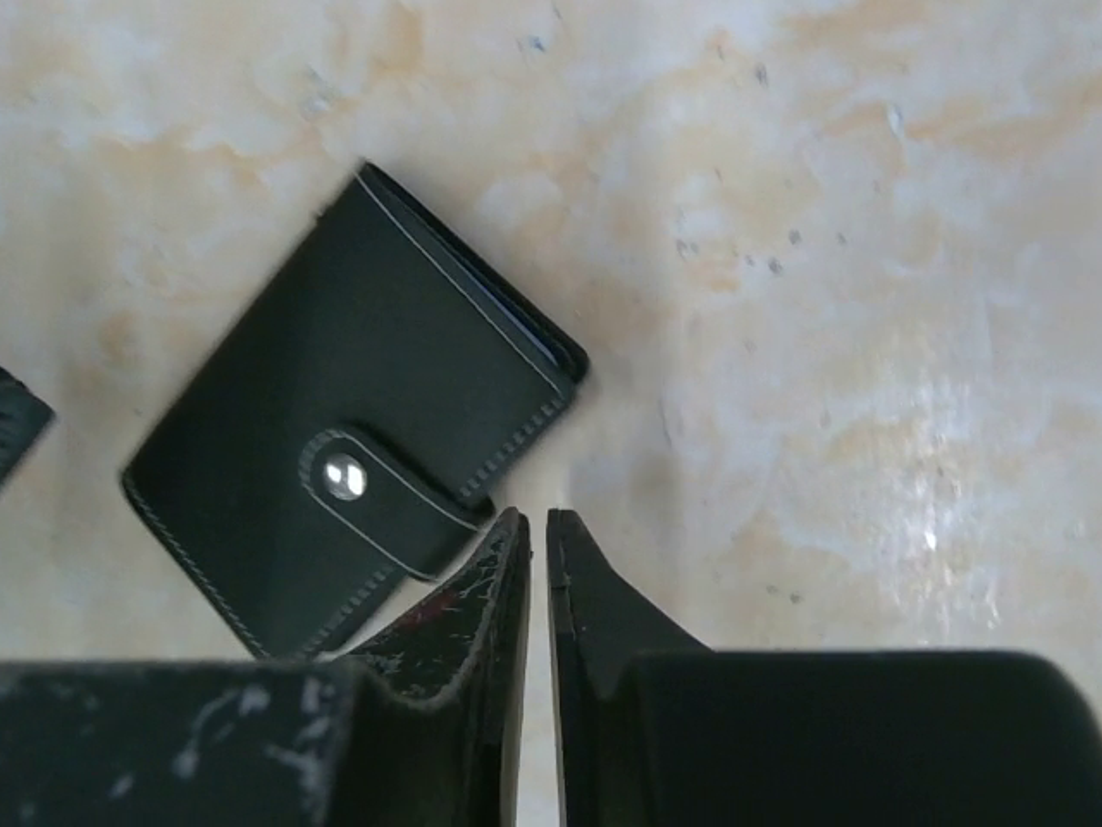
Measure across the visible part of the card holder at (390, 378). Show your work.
Physical size ≈ 10.7 cm
Edge pixels: (209, 599), (488, 268)
Size in the image = √((488 - 209)² + (599 - 268)²) = 433 px
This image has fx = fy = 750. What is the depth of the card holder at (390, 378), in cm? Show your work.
Distance from the camera = focal length × physical size / size in the image = 750 × 10.7 / 433 = 18.5 cm
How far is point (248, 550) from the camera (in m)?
0.182
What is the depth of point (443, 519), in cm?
16.8
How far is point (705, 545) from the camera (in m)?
0.176
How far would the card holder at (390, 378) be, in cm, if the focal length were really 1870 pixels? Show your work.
Distance from the camera = focal length × physical size / size in the image = 1870 × 10.7 / 433 = 46.2 cm
